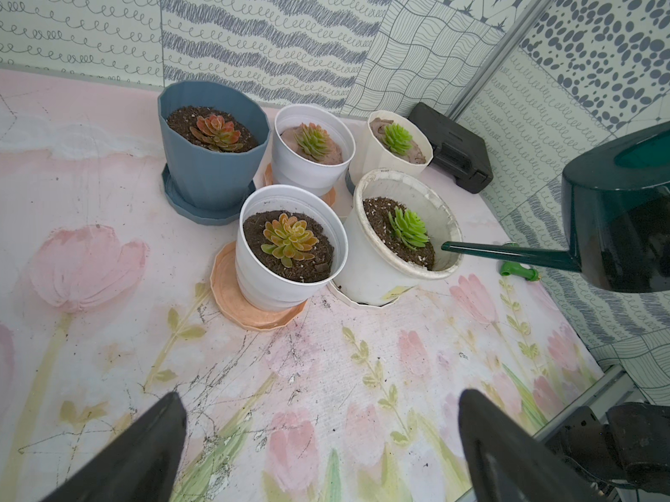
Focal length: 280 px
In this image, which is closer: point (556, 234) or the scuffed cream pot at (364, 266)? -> The scuffed cream pot at (364, 266)
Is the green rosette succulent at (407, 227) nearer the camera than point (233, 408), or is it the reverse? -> Point (233, 408)
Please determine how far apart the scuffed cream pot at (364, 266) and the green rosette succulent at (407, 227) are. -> Roughly 3.2 in
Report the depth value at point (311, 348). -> Roughly 15.2 in
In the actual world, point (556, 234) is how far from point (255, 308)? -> Roughly 29.8 in
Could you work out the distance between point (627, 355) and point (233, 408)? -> Roughly 32.4 in
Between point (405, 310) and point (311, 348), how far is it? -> Roughly 7.2 in
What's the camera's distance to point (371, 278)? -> Roughly 15.1 in
